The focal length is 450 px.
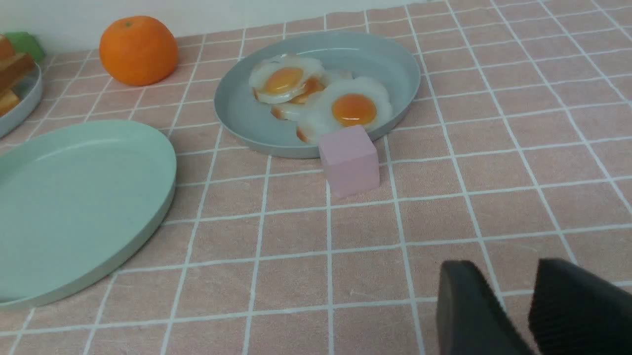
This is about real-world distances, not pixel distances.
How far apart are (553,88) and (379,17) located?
8.86 inches

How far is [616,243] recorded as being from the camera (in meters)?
0.27

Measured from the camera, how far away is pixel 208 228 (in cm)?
32.0

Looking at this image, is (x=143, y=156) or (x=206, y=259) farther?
(x=143, y=156)

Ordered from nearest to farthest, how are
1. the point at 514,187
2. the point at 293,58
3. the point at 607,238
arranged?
1. the point at 607,238
2. the point at 514,187
3. the point at 293,58

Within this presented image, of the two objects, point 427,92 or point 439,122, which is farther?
point 427,92

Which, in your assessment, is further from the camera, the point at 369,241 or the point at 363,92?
the point at 363,92

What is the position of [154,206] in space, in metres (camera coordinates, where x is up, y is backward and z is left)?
(-0.016, -0.339, 0.129)

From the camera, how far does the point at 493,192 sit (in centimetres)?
30.7

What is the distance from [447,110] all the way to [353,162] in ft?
0.42

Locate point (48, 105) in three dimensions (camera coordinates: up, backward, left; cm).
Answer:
(8.6, -47.9, 29.5)

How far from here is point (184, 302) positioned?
0.28m

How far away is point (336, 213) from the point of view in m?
0.31

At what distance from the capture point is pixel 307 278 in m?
0.28

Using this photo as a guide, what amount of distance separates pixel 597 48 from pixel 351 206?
0.961 feet

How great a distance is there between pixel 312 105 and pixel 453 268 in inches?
11.84

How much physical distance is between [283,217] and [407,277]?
9.8cm

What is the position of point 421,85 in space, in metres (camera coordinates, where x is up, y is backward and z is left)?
(0.093, -0.414, -0.089)

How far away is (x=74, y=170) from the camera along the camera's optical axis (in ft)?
1.27

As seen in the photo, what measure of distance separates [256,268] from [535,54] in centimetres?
32.9

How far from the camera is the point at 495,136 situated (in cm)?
34.9

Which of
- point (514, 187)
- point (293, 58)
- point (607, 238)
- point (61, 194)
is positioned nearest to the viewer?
point (607, 238)

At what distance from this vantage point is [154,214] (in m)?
0.32
